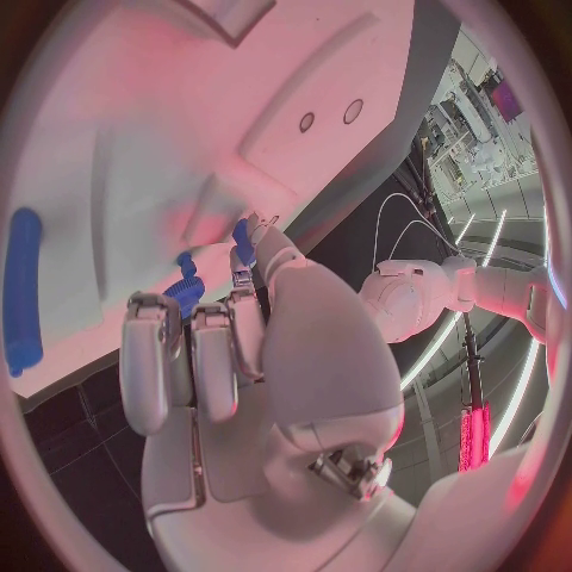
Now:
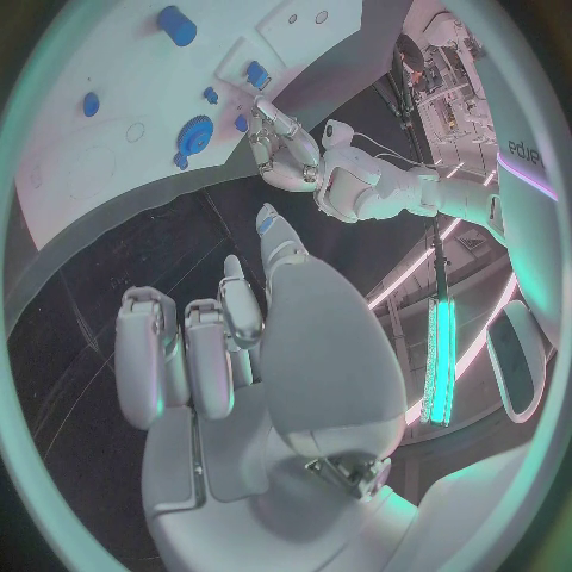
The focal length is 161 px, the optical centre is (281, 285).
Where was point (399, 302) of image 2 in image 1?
[426, 379]
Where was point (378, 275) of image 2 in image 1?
[404, 369]
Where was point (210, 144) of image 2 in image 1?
[209, 289]
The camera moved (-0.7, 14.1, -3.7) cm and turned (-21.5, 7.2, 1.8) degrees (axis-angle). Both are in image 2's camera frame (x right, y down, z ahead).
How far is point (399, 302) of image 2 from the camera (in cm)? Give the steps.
In image 1: (426, 379)
Lens distortion: too large to triangulate
Estimated depth ≈ 269.5 cm
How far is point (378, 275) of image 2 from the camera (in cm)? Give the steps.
In image 1: (404, 369)
Lens distortion: too large to triangulate
Estimated depth ≈ 116.9 cm
